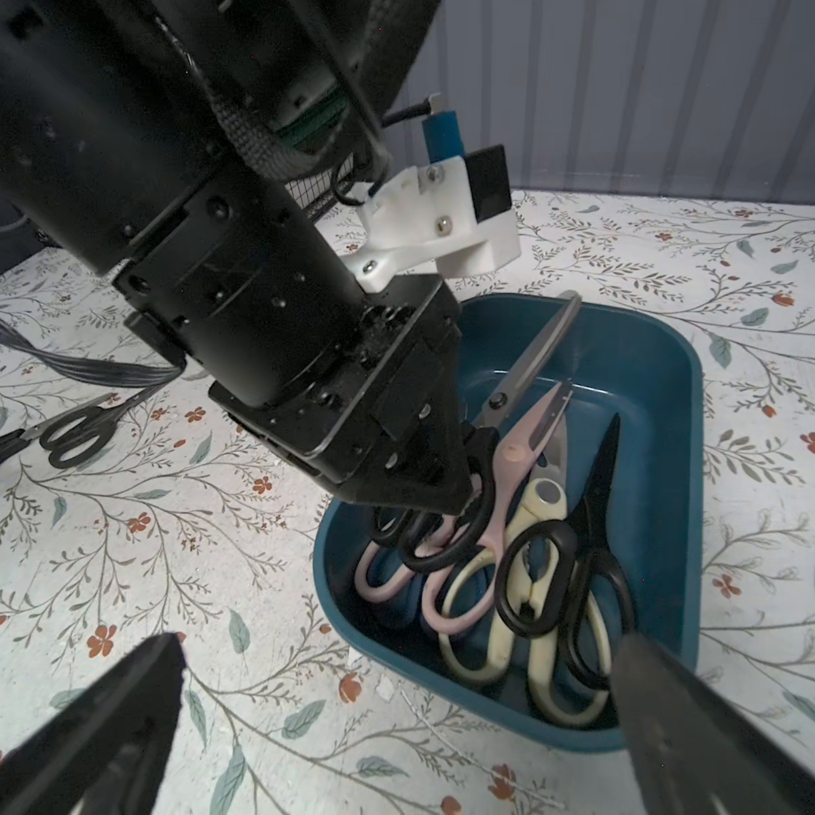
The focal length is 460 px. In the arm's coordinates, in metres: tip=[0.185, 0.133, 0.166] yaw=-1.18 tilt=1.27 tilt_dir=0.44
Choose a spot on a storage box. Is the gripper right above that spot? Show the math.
Storage box: at (680, 375)
Where the gripper would land: (451, 793)
Offset right in the picture ≈ 0.155 m
Offset up in the picture ≈ 0.179 m
Picture right, in the arm's axes = (cos(yaw), sin(yaw)) = (cos(-1.18), sin(-1.18)) = (0.381, -0.925)
Picture up, in the arm's axes = (-sin(yaw), cos(yaw)) = (0.925, 0.381)
Move = offset right × picture right + offset up × picture up = 0.155 × (0.381, -0.925) + 0.179 × (0.925, 0.381) = (0.225, -0.075) m
New position = tip + move = (0.185, 0.133) + (0.225, -0.075) = (0.410, 0.058) m
Length of the move = √(0.225² + (-0.075)²) = 0.237 m
Lined up (within 0.02 m)? 0.237 ≥ 0.02, so no
